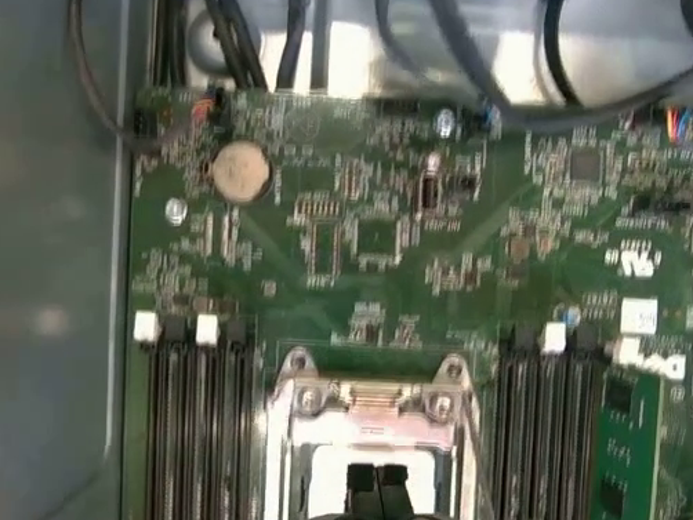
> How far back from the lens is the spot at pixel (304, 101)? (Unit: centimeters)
19.7 centimeters
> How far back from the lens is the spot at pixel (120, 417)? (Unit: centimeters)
19.5 centimeters
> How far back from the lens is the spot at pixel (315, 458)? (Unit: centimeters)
18.8 centimeters
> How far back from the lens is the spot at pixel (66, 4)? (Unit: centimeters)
15.3 centimeters
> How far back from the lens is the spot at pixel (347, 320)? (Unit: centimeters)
19.6 centimeters
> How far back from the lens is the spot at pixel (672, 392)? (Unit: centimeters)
19.6 centimeters
